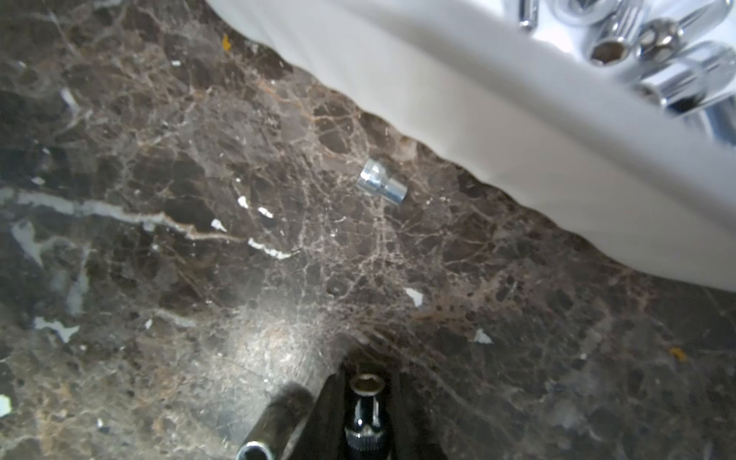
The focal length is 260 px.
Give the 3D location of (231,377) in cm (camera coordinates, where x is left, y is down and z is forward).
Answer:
(5.1, 5.2, 10.0)

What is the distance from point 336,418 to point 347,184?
0.07m

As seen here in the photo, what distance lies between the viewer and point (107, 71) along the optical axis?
0.343 ft

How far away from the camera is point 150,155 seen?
0.10m

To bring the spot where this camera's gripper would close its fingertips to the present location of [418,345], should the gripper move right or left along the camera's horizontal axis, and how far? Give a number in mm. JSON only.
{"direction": "right", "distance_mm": 20}

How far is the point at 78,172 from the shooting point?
104mm

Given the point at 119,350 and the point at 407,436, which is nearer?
the point at 407,436

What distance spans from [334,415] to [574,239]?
10.0 cm

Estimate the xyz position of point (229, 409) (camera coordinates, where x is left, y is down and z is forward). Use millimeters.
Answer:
(52, 63, 100)

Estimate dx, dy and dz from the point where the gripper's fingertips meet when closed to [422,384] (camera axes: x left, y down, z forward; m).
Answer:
(-0.021, 0.002, 0.002)

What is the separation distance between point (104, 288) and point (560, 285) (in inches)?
6.94

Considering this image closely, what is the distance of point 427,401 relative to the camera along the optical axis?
9.7 centimetres

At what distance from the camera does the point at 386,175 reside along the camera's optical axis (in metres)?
0.09

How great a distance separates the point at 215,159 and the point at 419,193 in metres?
0.08

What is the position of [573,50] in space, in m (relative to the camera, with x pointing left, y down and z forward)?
(-0.073, -0.060, 0.090)

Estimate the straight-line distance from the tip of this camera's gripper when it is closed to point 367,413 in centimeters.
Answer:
1.7

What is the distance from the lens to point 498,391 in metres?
0.10

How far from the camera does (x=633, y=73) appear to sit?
0.283 feet

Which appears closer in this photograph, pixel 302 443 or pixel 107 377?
pixel 302 443

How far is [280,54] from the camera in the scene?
0.317 feet

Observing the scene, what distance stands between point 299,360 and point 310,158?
2.85 inches

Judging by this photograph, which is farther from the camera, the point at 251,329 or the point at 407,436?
the point at 251,329

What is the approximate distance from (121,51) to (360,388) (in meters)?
0.15

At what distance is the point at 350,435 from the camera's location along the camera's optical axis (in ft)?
0.25

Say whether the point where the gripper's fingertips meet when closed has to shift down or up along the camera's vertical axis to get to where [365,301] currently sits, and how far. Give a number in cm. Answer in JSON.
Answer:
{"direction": "up", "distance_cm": 2.7}
